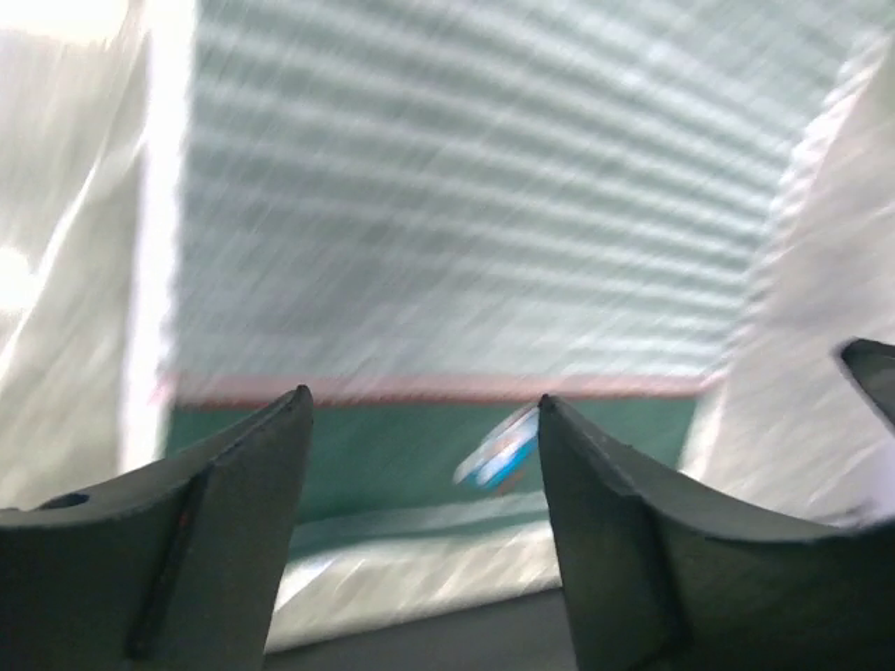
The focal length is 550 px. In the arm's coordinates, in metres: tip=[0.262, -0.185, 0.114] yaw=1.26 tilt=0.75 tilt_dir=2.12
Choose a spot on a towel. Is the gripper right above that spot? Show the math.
Towel: at (460, 252)
Where the gripper would land: (311, 313)
Gap right in the picture ≈ 0.071 m
Gap up in the picture ≈ 0.021 m
Picture right, in the arm's axes = (cos(yaw), sin(yaw)) = (cos(1.26), sin(1.26)) = (0.306, 0.952)
Picture up, in the arm's axes = (-sin(yaw), cos(yaw)) = (-0.952, 0.306)
Move = gap right × picture right + gap up × picture up = 0.071 × (0.306, 0.952) + 0.021 × (-0.952, 0.306) = (0.002, 0.074) m
New position = tip + move = (0.262, -0.185) + (0.002, 0.074) = (0.264, -0.111) m
Distance to move = √(0.002² + 0.074²) = 0.074 m
Lined up (within 0.02 m)? 0.074 ≥ 0.02, so no
